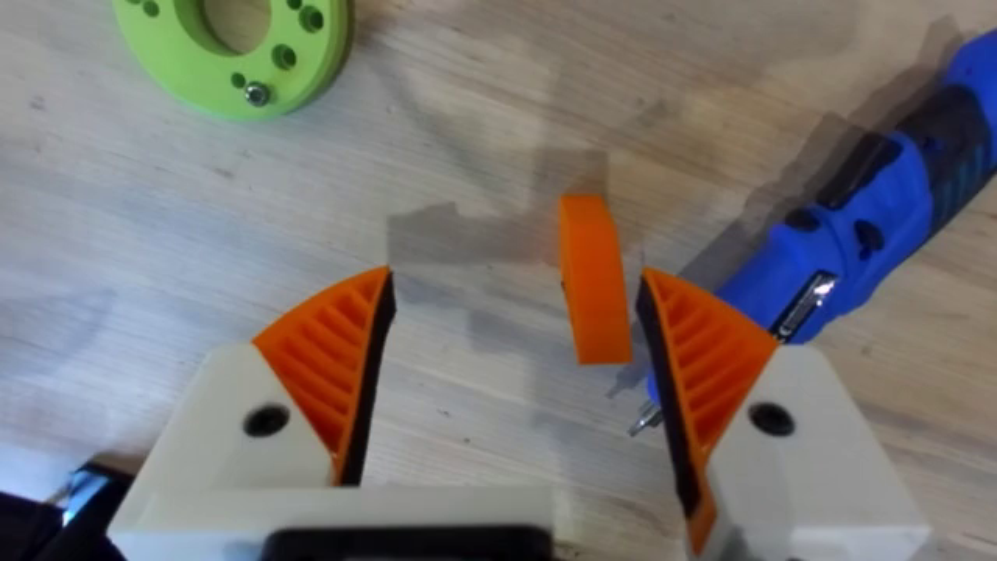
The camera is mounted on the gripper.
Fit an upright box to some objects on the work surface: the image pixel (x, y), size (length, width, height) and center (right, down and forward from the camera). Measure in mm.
orange plastic block: [592, 275], [42, 22, 95], [35, -8, 235] mm

